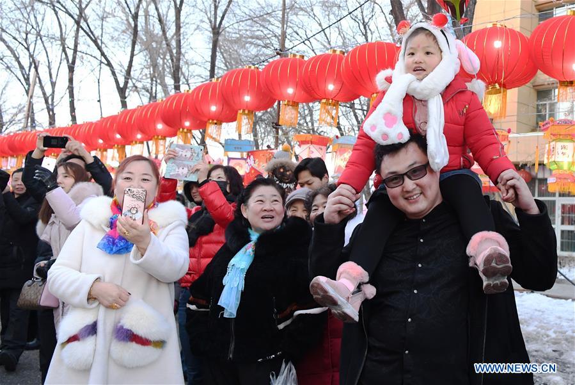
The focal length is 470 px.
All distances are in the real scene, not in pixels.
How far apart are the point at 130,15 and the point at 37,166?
1830 cm

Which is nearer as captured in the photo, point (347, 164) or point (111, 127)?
point (347, 164)

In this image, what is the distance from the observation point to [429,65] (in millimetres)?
2271

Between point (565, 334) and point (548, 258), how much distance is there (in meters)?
5.95

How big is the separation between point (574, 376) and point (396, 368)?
4.26 metres

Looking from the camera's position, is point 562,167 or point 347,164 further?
point 562,167

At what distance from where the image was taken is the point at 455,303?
74.3 inches

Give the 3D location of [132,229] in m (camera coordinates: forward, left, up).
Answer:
(2.46, 0.81, -0.19)

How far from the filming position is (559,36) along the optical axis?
5789 millimetres

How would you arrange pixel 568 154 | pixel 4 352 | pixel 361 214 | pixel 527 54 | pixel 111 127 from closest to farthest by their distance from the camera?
1. pixel 361 214
2. pixel 4 352
3. pixel 527 54
4. pixel 568 154
5. pixel 111 127

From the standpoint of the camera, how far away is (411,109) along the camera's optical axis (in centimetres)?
217

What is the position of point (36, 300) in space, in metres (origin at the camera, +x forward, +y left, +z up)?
(4.24, 2.26, -0.97)

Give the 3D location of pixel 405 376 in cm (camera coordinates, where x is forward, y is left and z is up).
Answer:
(185, -46, -72)

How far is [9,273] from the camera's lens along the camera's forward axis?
18.0 ft

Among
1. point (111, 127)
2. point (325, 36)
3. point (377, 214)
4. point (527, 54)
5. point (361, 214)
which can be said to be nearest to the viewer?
point (377, 214)

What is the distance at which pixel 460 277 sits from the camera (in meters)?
1.92

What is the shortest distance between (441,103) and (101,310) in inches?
81.9

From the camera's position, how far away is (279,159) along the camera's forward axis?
18.9ft

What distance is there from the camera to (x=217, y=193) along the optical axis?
420 centimetres

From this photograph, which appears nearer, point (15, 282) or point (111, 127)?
point (15, 282)

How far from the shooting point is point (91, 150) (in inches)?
613

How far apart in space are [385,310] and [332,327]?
1427 millimetres

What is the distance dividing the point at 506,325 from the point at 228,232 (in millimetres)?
2089
